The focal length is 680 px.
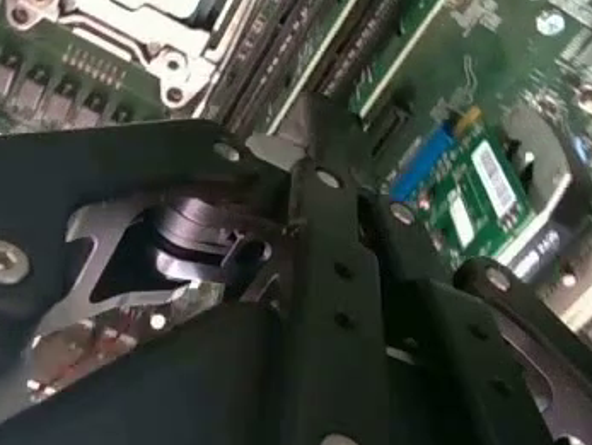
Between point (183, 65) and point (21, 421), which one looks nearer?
point (21, 421)

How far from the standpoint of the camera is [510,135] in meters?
0.197

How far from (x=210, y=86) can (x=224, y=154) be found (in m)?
0.108

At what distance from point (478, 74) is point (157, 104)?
0.109m

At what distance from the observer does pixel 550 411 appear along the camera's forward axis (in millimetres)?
111

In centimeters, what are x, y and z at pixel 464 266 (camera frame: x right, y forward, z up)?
(3.1, 12.8, -0.8)

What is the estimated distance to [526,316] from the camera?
119 millimetres

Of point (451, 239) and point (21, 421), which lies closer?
point (21, 421)

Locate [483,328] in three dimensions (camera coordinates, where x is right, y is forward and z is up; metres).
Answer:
(0.027, 0.100, -0.015)

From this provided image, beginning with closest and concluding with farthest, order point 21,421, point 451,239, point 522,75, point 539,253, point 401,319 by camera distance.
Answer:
point 21,421 → point 401,319 → point 539,253 → point 451,239 → point 522,75

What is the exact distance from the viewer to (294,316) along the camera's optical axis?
0.085m

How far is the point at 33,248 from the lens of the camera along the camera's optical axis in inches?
3.10

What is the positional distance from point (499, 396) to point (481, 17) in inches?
6.10

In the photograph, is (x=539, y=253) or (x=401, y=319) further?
(x=539, y=253)

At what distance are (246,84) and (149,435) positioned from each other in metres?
0.168

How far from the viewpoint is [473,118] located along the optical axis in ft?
0.717

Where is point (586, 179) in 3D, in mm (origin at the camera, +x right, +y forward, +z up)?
(73, 171, 11)

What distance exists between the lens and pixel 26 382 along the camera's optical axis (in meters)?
0.077

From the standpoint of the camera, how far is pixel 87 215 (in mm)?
92

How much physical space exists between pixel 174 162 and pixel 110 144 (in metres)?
0.011

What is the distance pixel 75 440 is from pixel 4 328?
15 mm

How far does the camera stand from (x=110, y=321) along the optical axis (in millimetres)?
275

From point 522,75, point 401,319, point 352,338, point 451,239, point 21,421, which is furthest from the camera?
point 522,75
